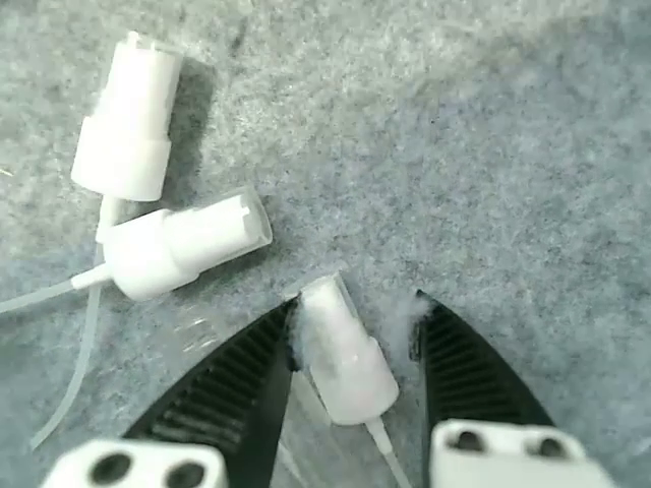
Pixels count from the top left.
Guess how far the spot at pixel (474, 355) is from the lens.
=> 0.095 m
How far back from the lens is the grey felted counter @ (509, 153)?
=> 0.135 m
distance from camera to the spot at pixel (561, 281)?
=> 0.142 m
Using depth, how far is the spot at pixel (351, 416) from the spot at pixel (561, 281)?
=> 0.076 m
what is distance between the grey felted counter @ (509, 153) and the spot at pixel (430, 123)
=> 0.025 m
